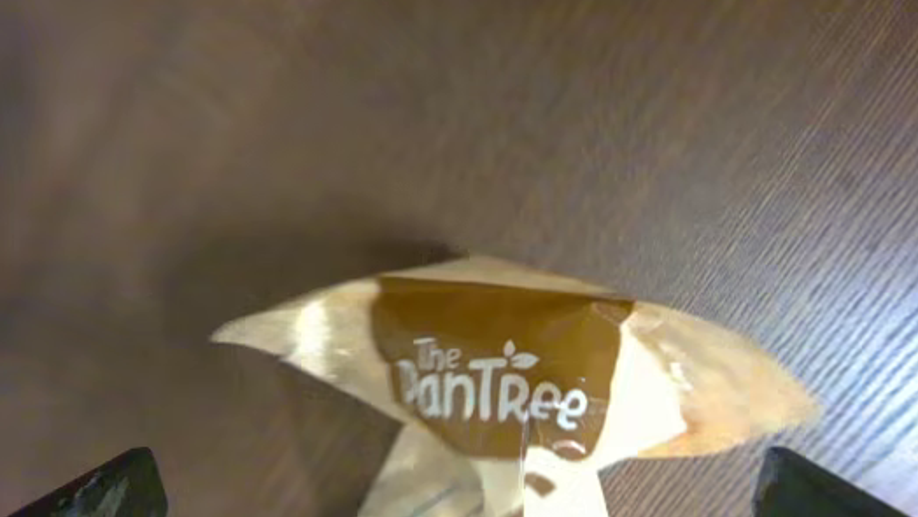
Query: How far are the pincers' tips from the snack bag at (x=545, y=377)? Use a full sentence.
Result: The snack bag lies roughly 0.052 m from the fingertips.
